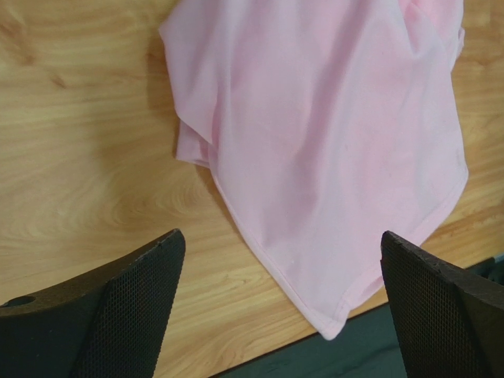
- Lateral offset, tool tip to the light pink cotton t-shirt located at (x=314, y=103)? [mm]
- Right: 26mm.
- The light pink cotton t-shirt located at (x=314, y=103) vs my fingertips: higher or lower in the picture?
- Higher.
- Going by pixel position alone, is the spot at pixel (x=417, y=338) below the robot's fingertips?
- Yes.
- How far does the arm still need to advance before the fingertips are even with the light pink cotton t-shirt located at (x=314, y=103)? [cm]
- ~16.5cm.
